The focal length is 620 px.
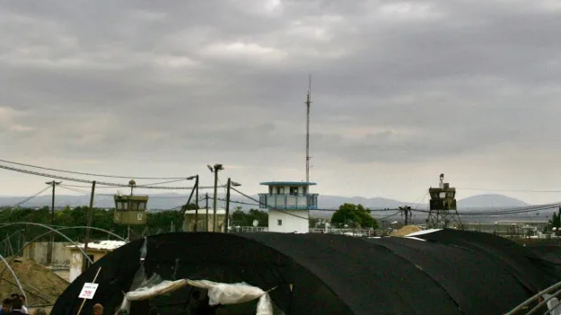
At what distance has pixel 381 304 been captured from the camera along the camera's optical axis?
10.5m

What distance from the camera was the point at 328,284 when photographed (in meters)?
10.2

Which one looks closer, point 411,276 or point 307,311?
point 307,311

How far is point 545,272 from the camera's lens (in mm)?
18615

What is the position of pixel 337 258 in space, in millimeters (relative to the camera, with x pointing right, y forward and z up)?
(1098, 11789, -1934)

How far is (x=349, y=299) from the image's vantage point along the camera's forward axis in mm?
10023

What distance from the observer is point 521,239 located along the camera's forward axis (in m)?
39.5

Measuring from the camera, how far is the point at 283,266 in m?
10.8

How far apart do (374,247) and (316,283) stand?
380 cm

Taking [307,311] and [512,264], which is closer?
[307,311]

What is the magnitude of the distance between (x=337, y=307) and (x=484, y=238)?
36.5 feet

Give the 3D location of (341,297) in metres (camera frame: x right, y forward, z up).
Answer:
(0.99, 9.96, -2.26)

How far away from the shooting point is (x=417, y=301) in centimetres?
1160

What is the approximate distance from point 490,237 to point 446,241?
174cm

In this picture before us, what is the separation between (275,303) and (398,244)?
17.9 ft

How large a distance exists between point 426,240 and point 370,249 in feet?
19.9

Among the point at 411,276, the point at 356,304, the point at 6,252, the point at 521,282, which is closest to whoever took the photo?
the point at 356,304

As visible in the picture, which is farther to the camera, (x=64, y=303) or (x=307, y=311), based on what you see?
(x=64, y=303)

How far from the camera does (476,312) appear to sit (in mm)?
12999

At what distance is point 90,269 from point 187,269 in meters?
2.82

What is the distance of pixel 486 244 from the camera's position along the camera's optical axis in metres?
18.9

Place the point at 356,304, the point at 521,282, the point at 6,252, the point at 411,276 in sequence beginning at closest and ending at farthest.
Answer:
the point at 356,304 < the point at 411,276 < the point at 521,282 < the point at 6,252

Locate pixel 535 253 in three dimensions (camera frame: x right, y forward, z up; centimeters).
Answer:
(850, 2024, -321)
